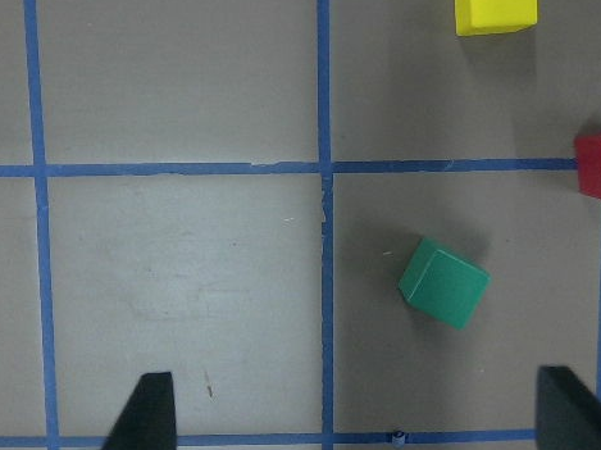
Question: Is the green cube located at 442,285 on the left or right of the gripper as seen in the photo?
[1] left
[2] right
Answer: 2

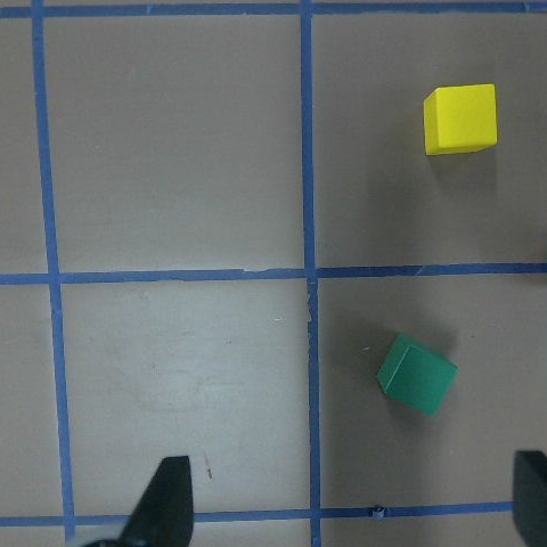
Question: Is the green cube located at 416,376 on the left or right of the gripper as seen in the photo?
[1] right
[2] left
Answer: 1

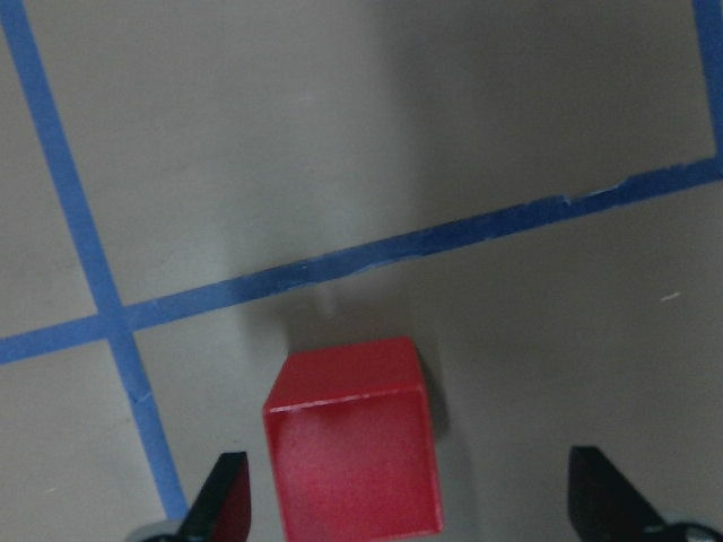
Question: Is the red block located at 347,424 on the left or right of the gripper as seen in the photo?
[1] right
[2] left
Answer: 2

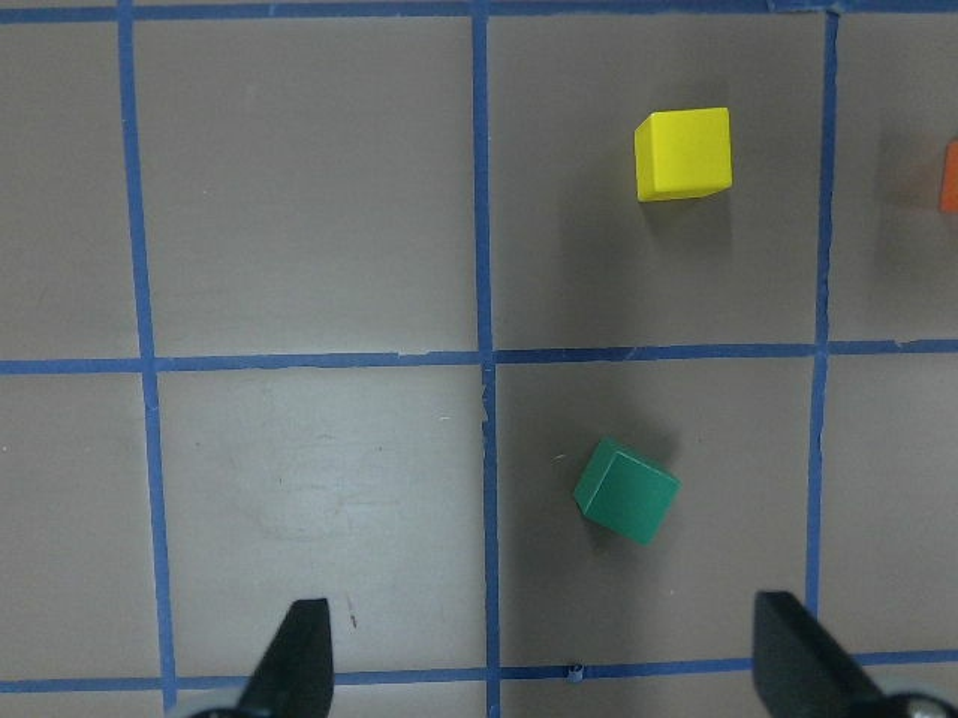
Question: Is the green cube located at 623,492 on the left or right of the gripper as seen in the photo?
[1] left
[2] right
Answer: 2

